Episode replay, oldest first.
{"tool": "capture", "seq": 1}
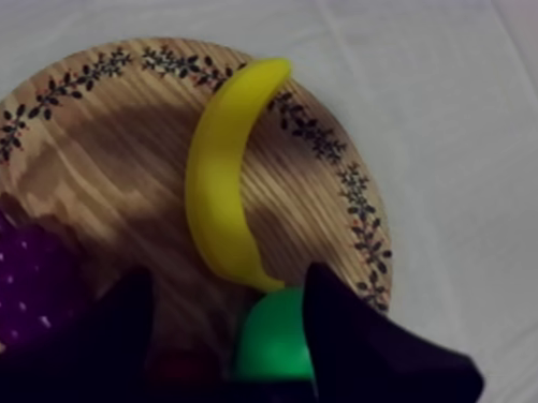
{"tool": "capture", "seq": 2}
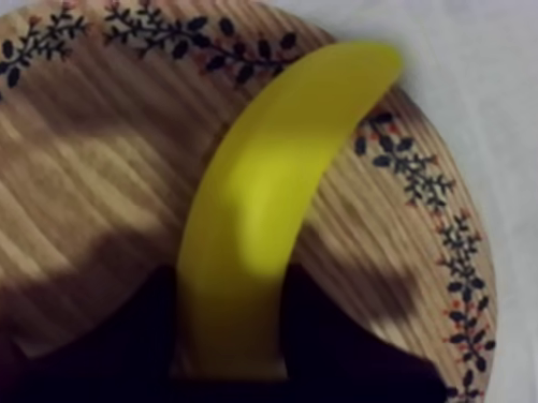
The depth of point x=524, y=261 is 7.1 inches.
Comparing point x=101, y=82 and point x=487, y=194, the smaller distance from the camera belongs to point x=101, y=82.
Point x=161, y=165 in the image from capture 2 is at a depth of 5.5 inches.
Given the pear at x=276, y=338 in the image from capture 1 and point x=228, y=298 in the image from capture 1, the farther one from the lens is point x=228, y=298 in the image from capture 1.
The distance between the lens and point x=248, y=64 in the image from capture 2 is 5.5 inches.
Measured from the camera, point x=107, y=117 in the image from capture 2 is 5.2 inches away.
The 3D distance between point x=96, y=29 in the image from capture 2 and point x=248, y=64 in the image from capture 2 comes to 2.2 inches.
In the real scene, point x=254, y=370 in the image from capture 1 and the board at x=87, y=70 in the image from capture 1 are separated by 8.2 inches, point to point.
